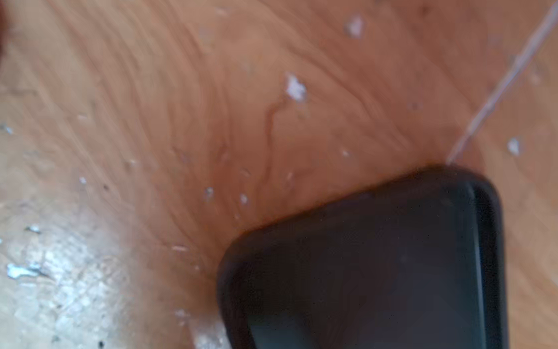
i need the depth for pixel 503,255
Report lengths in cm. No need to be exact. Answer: 10 cm
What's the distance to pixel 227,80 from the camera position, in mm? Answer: 77 mm
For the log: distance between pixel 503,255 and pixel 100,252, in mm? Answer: 111 mm
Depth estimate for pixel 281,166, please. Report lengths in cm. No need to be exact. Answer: 8 cm
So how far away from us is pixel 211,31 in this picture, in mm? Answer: 74 mm
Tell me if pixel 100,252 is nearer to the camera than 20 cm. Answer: yes
